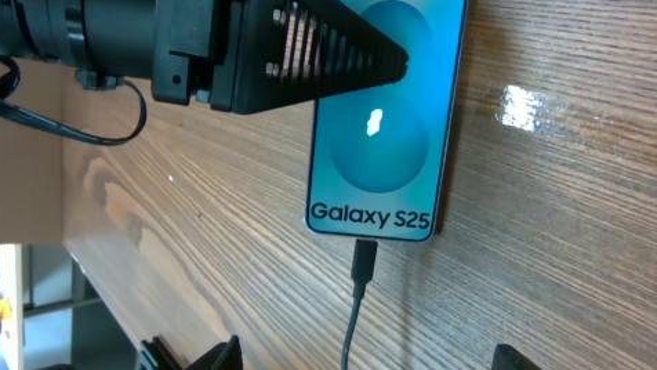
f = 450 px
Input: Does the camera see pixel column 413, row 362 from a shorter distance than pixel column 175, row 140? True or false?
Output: True
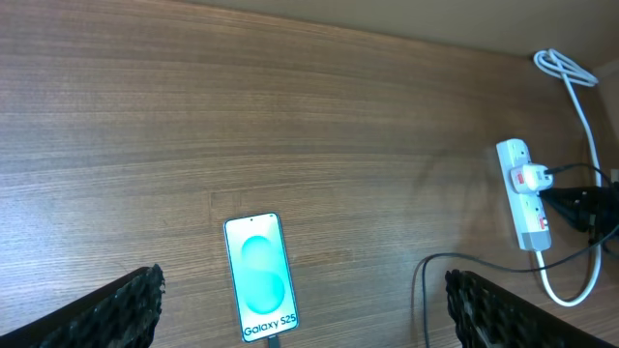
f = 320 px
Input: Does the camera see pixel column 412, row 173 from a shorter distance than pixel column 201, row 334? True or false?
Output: False
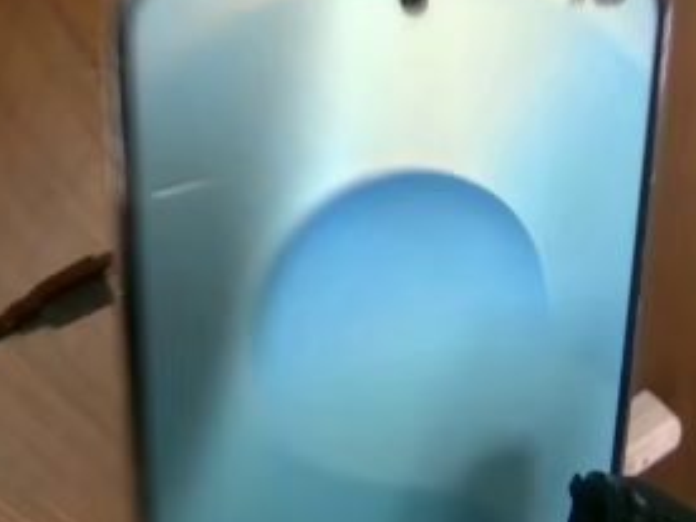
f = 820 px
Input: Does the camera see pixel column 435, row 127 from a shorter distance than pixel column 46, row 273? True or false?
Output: True
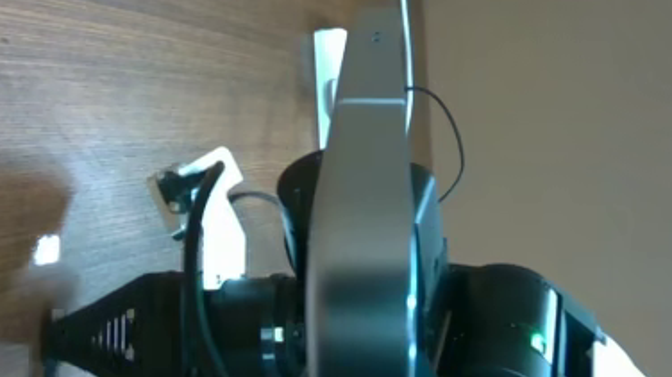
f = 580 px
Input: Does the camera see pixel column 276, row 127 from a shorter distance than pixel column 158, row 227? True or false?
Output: False
